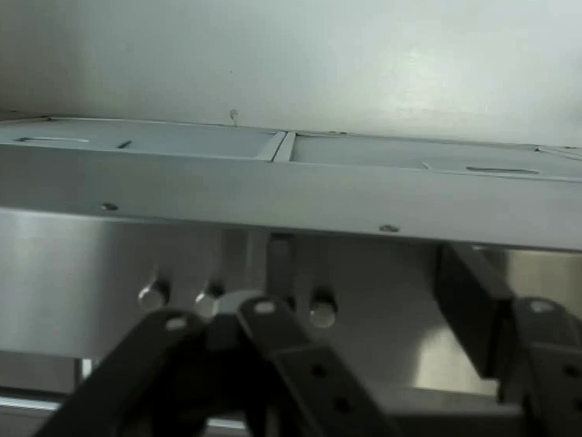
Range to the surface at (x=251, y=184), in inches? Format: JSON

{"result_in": 9.7}

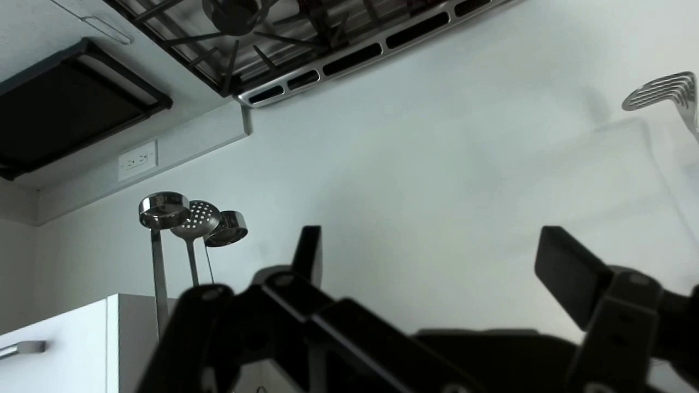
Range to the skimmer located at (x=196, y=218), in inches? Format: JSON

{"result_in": 24.5}

